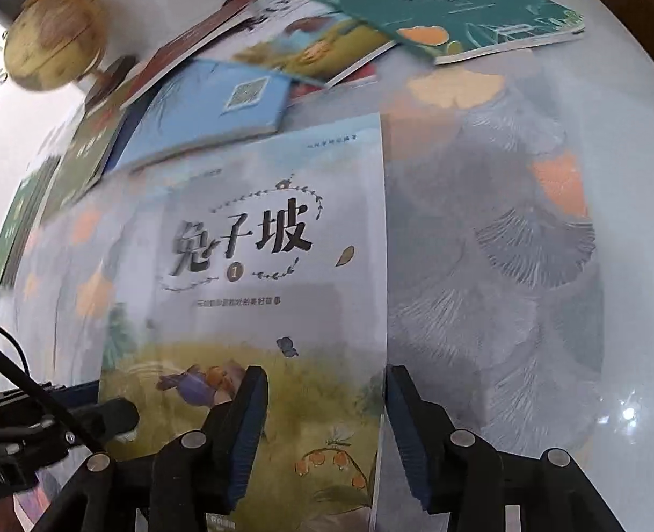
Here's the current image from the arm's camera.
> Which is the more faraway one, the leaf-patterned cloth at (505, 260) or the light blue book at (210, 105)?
the light blue book
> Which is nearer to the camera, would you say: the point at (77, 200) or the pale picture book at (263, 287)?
the pale picture book at (263, 287)
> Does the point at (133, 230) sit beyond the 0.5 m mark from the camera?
no
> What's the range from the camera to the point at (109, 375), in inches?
6.7 in
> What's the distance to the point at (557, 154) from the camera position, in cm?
13.0 cm
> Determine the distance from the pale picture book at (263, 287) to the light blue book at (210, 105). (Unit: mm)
153 mm
